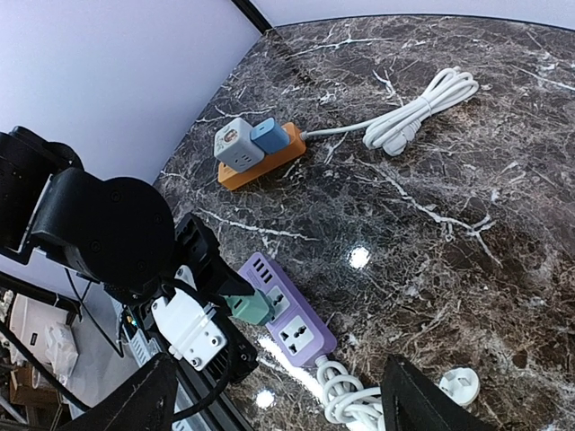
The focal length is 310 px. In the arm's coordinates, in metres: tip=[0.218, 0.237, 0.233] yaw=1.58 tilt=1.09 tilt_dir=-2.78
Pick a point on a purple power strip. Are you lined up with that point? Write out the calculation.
Purple power strip: pixel (296, 327)
Going straight down, the gripper lands at: (411, 368)
Error right in the image ≈ -0.112 m
Error up in the image ≈ 0.057 m
Image right, in the arm's axes = (cos(yaw), sin(yaw)) = (cos(1.58), sin(1.58)) = (-0.009, 1.000)
Image up, in the arm's axes = (-sin(yaw), cos(yaw)) = (-1.000, -0.009)
Move = error right × image right + error up × image up = -0.112 × (-0.009, 1.000) + 0.057 × (-1.000, -0.009) = (-0.056, -0.113) m
New position = tip + move = (0.218, 0.237) + (-0.056, -0.113) = (0.162, 0.124) m
Distance to move = √((-0.056)² + (-0.113)²) = 0.126 m
Lined up (within 0.02 m)? 0.126 ≥ 0.02, so no
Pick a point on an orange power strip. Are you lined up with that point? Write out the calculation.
Orange power strip: pixel (232, 180)
Going straight down, the gripper lands at: (411, 368)
Error right in the image ≈ -0.233 m
Error up in the image ≈ 0.310 m
Image right, in the arm's axes = (cos(yaw), sin(yaw)) = (cos(1.58), sin(1.58)) = (-0.009, 1.000)
Image up, in the arm's axes = (-sin(yaw), cos(yaw)) = (-1.000, -0.009)
Move = error right × image right + error up × image up = -0.233 × (-0.009, 1.000) + 0.310 × (-1.000, -0.009) = (-0.308, -0.236) m
New position = tip + move = (0.218, 0.237) + (-0.308, -0.236) = (-0.090, 0.001) m
Distance to move = √((-0.308)² + (-0.236)²) = 0.388 m
Lined up (within 0.02 m)? 0.388 ≥ 0.02, so no
